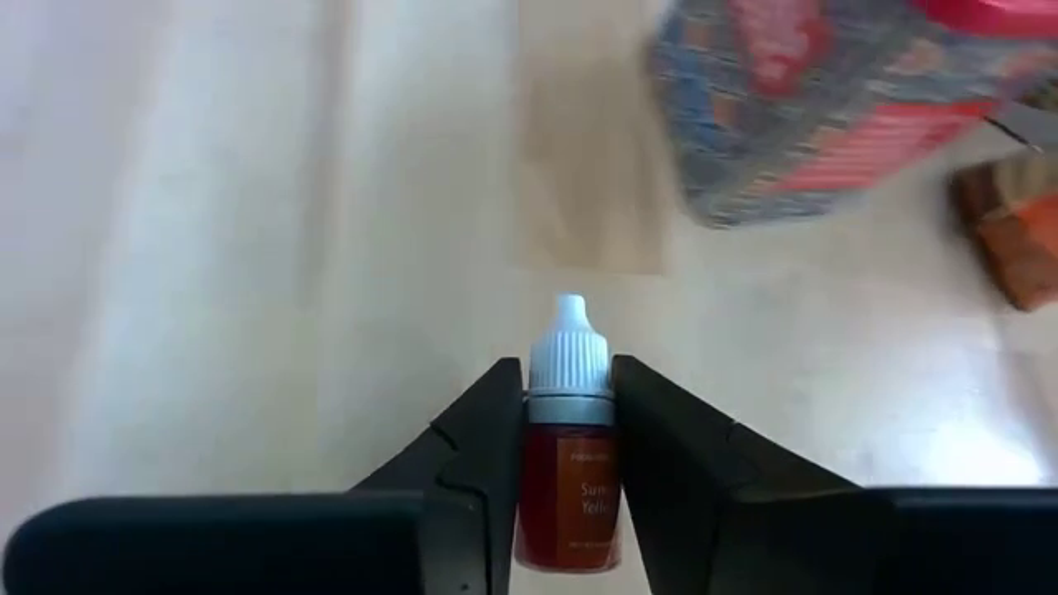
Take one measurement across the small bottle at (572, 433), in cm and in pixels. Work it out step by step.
Actual span ≈ 1.5 cm
Edges: (526, 433), (615, 433)
Apparent span = 615 - 526 = 89 px
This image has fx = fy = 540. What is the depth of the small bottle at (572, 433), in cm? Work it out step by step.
Distance from the camera = focal length * actual span / apparent span = 540 * 1.5 / 89 = 9.1 cm
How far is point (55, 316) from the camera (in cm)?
11.5
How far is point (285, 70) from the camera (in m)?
0.140
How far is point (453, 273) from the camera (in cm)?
13.2
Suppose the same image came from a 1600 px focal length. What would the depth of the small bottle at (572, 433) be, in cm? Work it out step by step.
Distance from the camera = focal length * actual span / apparent span = 1600 * 1.5 / 89 = 27.0 cm
